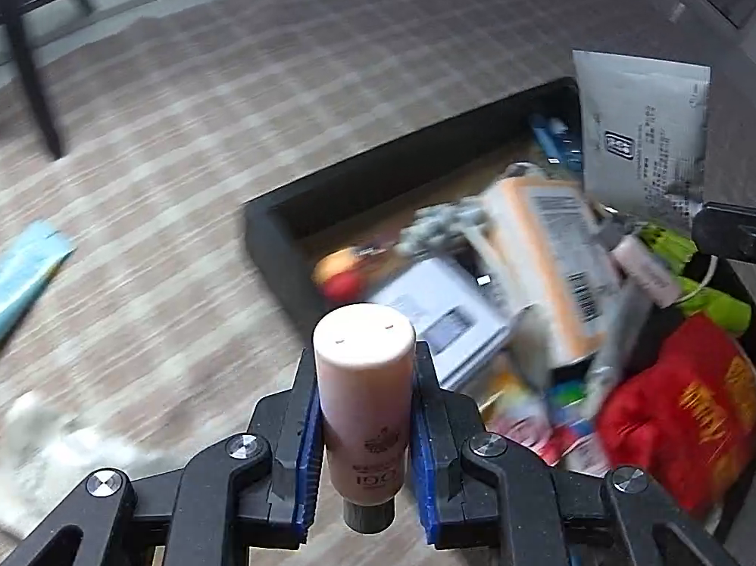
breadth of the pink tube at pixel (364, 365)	0.7 inches
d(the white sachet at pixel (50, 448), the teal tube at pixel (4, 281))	3.8 inches
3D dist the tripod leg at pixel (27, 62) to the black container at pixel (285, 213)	7.5 inches
